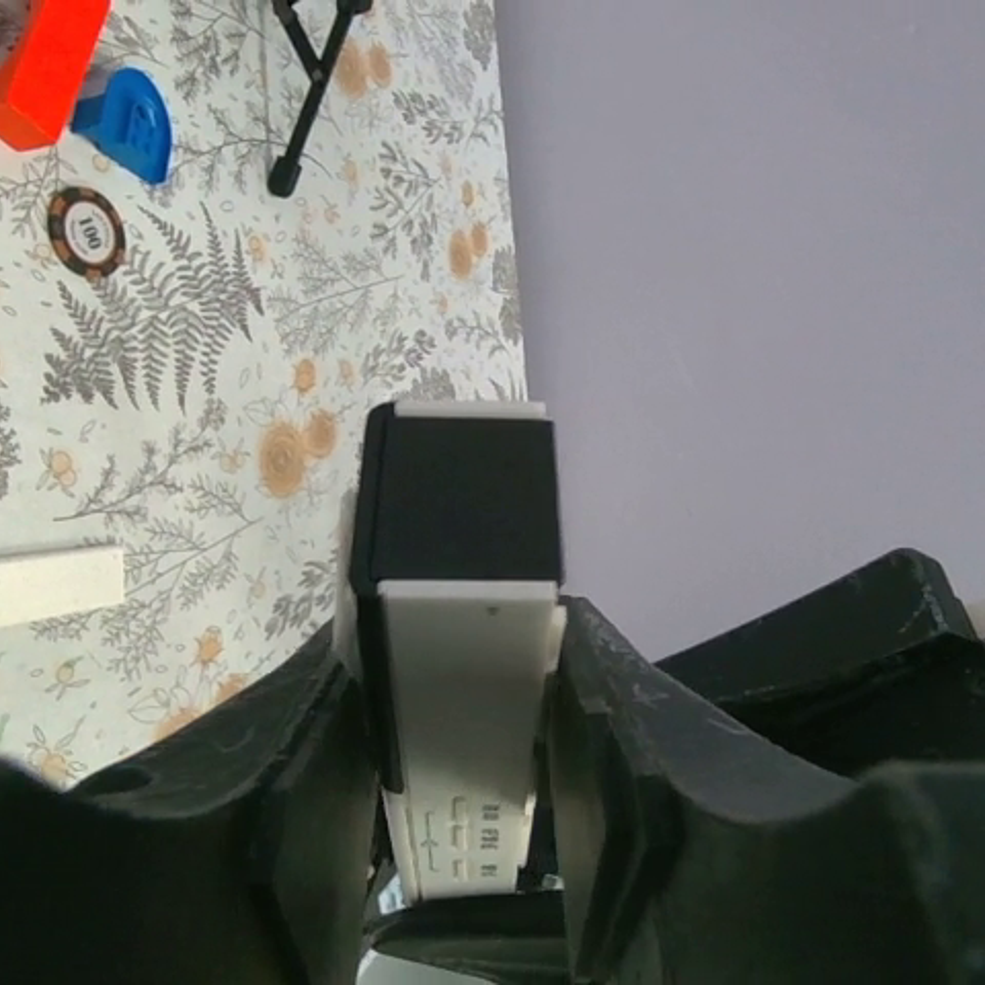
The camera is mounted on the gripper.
**Question:** What displacement of the round chip seen at 85,230, in camera-frame left/right, up/down and forward/back, would make it coincide with the remote control seen at 462,678? Answer in cm.
**Answer:** 17.7 to the right, 14.2 down, 28.6 back

**Question:** What lateral direction should the gripper take to retreat from the red block seen at 35,72?
**Answer:** right

**Question:** The red block seen at 35,72 is the goal; which way does the remote control seen at 462,678 move relative to the camera: farther or closer?
**Answer:** farther

**Question:** On screen, is the round chip seen at 85,230 positioned down or up compared with the red block seen at 35,72?
**Answer:** down

